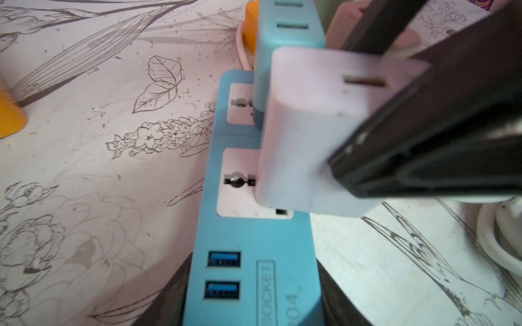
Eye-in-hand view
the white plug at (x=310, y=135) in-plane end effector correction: 0.016 metres right and 0.071 metres up
